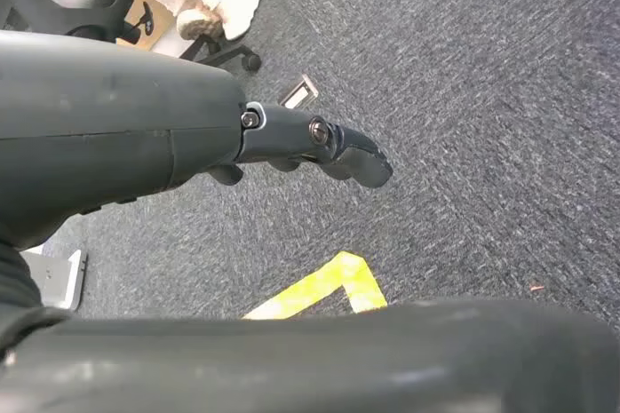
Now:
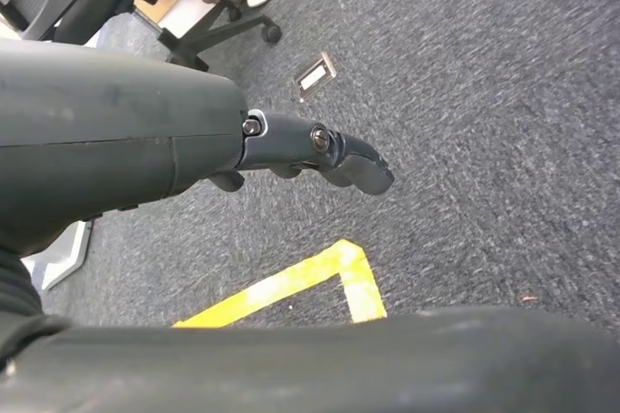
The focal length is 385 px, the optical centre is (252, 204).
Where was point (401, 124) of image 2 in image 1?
[388, 134]
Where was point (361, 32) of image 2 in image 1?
[338, 52]
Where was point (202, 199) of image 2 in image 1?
[197, 228]
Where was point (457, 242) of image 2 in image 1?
[457, 240]
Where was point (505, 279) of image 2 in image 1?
[510, 271]
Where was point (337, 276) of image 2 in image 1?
[342, 289]
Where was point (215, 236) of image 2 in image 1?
[213, 263]
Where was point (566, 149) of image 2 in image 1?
[549, 140]
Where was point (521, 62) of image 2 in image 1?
[495, 64]
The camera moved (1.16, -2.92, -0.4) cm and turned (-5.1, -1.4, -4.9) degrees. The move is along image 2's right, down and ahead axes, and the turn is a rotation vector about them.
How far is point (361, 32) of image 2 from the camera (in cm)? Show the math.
Match in image 1: (338, 52)
Lens distortion: small
With the camera's turn undone = (338, 52) rotated by (5.1, 1.4, 4.9) degrees = (366, 19)
Shift in y = 19 - 32 = -13 px
Pixels from centre = 19 - 204 = -185 px
Depth = (focal length * move down - pixels from centre * move ahead) / shift = (385 * (-2.92) - (-185) * (-0.4)) / (-13) = (-1124.2 - 74) / (-13) = -1198.2 / (-13) = 92.2 cm
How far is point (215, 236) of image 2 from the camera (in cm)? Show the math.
Match in image 1: (213, 263)
Lens distortion: small
With the camera's turn undone = (213, 263) rotated by (5.1, 1.4, 4.9) degrees = (219, 225)
Shift in y = 225 - 236 = -11 px
Pixels from centre = 225 - 204 = 21 px
Depth = (focal length * move down - pixels from centre * move ahead) / shift = (385 * (-2.92) - 21 * (-0.4)) / (-11) = (-1124.2 - (-8.4)) / (-11) = -1115.8 / (-11) = 101.4 cm
